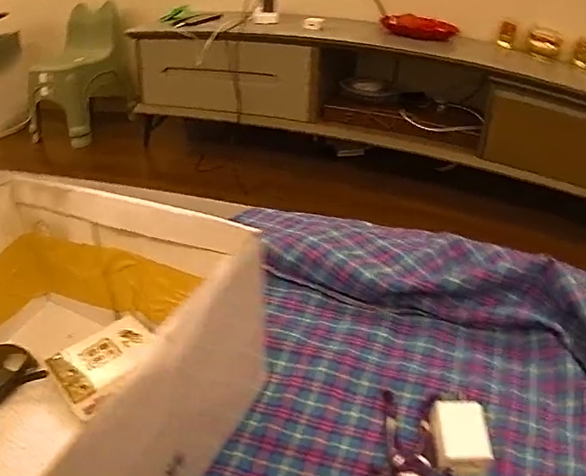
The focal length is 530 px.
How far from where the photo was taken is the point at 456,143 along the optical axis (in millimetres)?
1479

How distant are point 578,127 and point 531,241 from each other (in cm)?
35.6

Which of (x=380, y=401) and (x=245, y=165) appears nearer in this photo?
(x=380, y=401)

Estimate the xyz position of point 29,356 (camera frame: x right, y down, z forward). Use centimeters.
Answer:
(-20.3, 8.1, 36.5)

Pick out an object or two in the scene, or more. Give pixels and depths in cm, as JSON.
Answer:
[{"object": "small white block", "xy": [462, 434], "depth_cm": 29.6}, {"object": "long TV cabinet", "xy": [503, 113], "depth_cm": 130.5}, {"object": "plaid cloth", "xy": [503, 328], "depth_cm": 39.2}, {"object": "box wall", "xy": [200, 390], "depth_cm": 26.4}]

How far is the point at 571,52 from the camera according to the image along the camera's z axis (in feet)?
4.806

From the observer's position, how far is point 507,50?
58.37 inches

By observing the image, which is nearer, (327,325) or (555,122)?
(327,325)

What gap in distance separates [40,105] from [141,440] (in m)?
2.261

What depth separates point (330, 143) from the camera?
1825 millimetres

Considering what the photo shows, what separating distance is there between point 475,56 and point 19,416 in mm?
1397

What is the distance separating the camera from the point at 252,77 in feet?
5.143

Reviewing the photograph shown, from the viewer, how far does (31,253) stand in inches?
16.02

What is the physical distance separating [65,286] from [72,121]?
1726 mm

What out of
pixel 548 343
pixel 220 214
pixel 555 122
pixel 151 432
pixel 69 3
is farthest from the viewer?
pixel 69 3

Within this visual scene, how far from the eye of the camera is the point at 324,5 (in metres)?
1.700

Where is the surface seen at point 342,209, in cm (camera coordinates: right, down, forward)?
(13.8, -8.4, 151.0)

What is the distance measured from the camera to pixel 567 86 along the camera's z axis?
1.229 m
